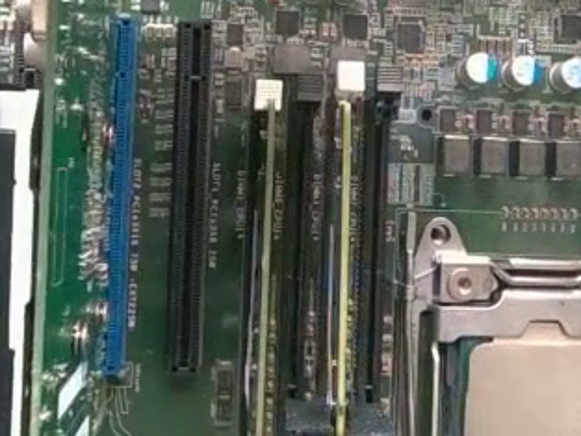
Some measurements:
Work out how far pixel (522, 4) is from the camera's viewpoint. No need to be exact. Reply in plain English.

In this image, the depth of pixel (522, 4) is roughly 200 mm.

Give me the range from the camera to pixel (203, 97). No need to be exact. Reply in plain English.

The distance between the camera and pixel (203, 97) comes out to 185 mm.

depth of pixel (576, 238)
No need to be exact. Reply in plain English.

In camera coordinates, pixel (576, 238) has a depth of 205 mm.

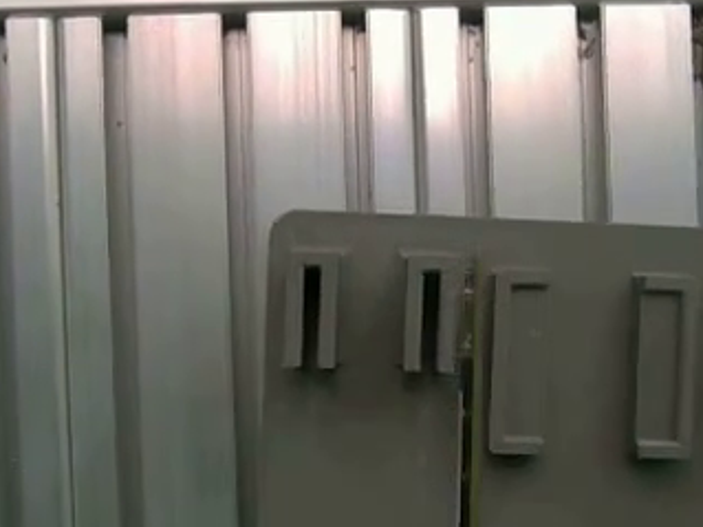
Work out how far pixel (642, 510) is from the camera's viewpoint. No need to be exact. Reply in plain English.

In this image, the depth of pixel (642, 510) is roughly 278 mm.

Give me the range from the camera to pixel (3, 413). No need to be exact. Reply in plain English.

The distance between the camera and pixel (3, 413) comes out to 294 mm.

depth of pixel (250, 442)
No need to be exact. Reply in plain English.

In camera coordinates, pixel (250, 442) has a depth of 291 mm.

